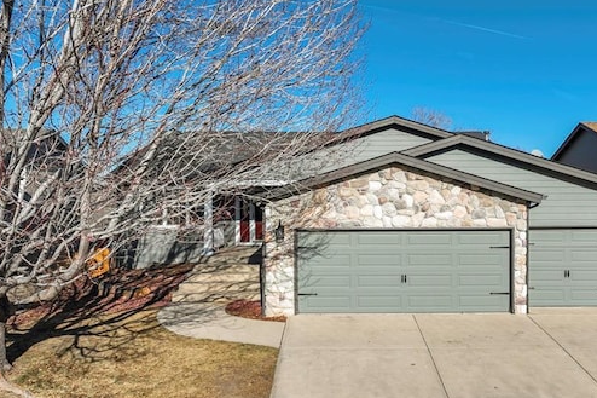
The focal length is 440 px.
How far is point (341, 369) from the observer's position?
675 cm

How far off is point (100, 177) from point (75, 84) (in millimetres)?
1191

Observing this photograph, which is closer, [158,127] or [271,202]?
[158,127]

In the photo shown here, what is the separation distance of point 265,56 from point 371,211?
169 inches

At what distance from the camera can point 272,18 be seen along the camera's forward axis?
721 centimetres

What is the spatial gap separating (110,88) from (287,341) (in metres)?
5.07

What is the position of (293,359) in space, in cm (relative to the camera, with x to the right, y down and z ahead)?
(-8, 265, 721)

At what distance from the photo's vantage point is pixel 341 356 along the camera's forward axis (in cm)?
730

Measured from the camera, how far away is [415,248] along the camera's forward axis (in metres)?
9.81

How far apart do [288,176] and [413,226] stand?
3.06 metres

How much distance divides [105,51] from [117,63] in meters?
0.52

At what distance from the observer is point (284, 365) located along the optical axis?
697 cm

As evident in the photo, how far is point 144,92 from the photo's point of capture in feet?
21.3

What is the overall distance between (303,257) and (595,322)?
6325 millimetres

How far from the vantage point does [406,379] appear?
6.33 m

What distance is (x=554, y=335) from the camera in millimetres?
7970

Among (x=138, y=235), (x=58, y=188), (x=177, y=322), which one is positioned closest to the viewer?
(x=58, y=188)

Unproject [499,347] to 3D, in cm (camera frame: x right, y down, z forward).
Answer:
(354, 262, 746)

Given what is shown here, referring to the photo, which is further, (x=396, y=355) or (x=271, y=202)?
(x=271, y=202)

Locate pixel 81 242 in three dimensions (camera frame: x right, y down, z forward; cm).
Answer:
(-281, 57, 597)

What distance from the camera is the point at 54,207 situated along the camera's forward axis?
567 cm

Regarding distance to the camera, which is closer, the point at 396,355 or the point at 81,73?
the point at 81,73

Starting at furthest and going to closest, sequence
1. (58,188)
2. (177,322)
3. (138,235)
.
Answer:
1. (177,322)
2. (138,235)
3. (58,188)
